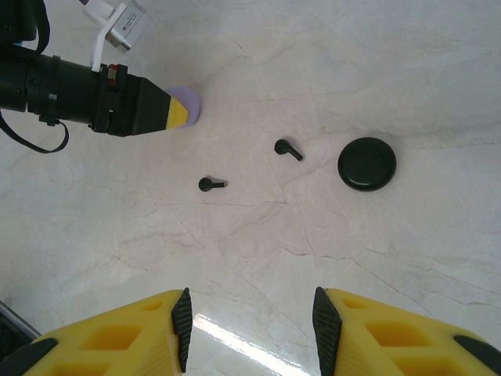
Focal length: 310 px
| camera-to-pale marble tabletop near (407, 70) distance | 28.3 cm |
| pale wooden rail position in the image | pale wooden rail not found |
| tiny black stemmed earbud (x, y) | (288, 148) |
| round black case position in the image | (366, 163) |
